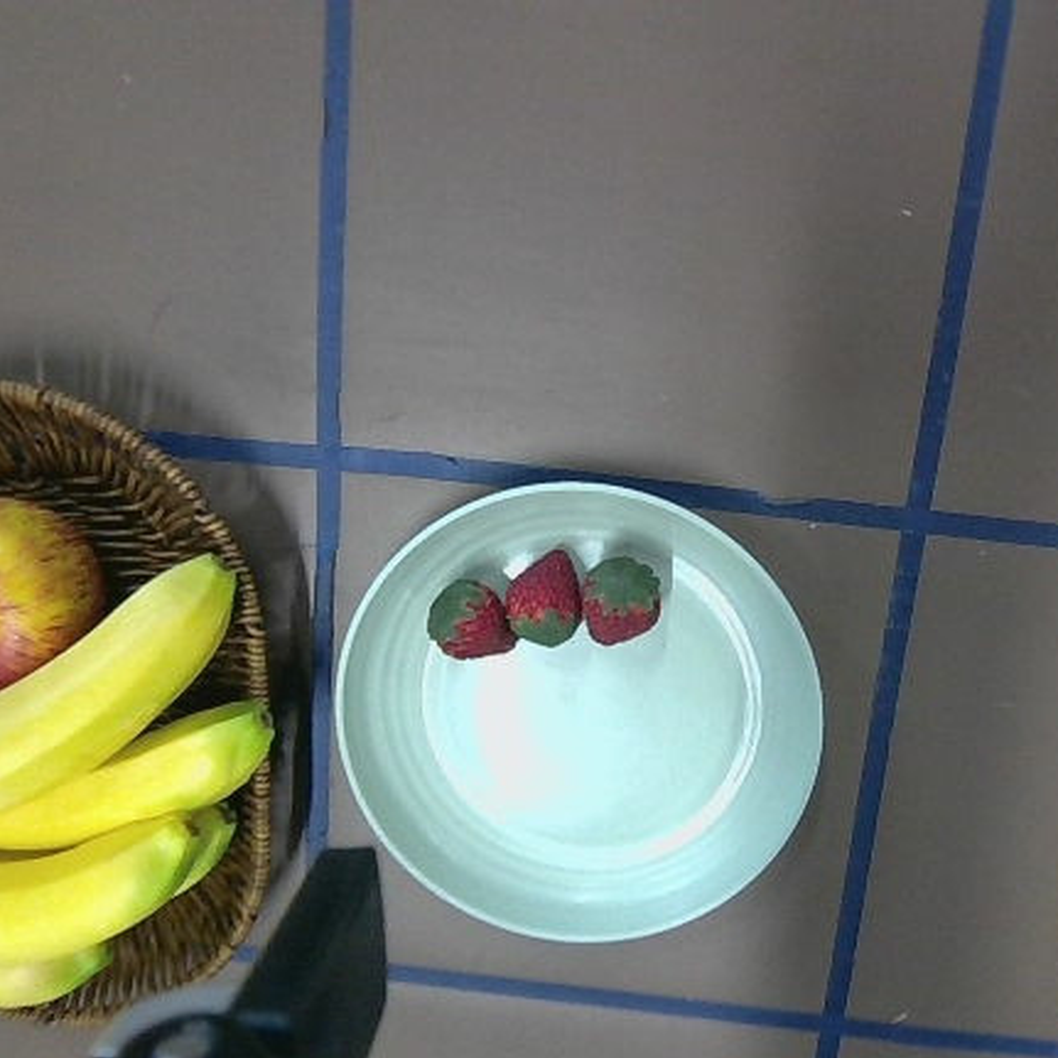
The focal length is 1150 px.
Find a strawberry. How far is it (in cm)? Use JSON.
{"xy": [543, 595], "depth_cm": 44.1}
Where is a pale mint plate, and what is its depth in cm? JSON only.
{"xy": [583, 791], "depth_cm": 48.9}
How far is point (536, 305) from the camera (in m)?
0.445
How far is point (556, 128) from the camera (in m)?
0.428
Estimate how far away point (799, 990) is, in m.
0.517
